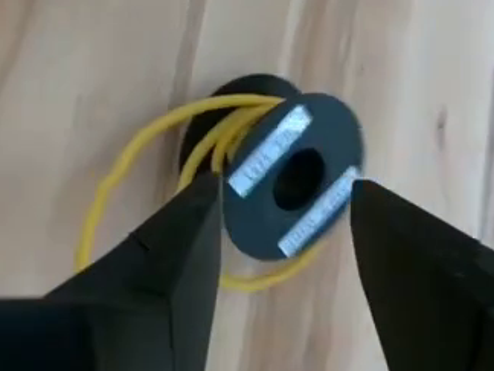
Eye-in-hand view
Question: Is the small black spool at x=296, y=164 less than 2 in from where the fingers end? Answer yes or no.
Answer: No.

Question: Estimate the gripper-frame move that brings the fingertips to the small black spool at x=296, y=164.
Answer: 0.4 in to the right, 1.1 in down and 2.9 in forward.

